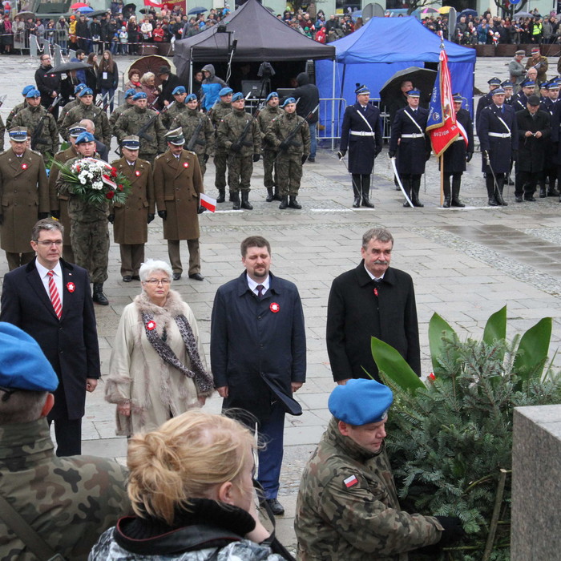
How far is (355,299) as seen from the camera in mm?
5711

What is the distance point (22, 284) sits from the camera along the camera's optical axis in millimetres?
5758

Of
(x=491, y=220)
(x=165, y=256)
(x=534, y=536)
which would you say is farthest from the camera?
(x=491, y=220)

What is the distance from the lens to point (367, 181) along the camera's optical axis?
15.8m

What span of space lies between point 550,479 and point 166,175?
8610 mm

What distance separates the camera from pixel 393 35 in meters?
22.1

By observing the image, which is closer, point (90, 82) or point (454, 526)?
point (454, 526)

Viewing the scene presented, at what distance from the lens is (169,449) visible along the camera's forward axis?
2199 millimetres

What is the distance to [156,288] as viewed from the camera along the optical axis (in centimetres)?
562

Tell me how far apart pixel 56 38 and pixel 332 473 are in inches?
1534

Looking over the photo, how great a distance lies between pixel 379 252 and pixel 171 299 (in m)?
1.26

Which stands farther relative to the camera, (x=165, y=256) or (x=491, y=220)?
(x=491, y=220)

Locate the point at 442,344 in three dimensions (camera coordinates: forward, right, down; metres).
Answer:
(3.84, 0.65, 0.25)

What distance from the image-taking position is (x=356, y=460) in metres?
3.46

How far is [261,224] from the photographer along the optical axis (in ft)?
46.6

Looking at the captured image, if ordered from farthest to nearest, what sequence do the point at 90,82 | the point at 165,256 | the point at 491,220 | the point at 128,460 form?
the point at 90,82
the point at 491,220
the point at 165,256
the point at 128,460

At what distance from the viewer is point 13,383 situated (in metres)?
2.58

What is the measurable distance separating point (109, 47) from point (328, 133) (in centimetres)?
1976

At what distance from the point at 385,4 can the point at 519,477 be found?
174 feet

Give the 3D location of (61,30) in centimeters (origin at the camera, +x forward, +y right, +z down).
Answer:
(3962, -906, -1035)

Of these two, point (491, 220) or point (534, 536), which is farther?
point (491, 220)

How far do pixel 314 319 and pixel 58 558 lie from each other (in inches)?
278

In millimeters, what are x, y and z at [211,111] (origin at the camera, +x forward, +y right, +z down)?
(16344, -1182, -2875)
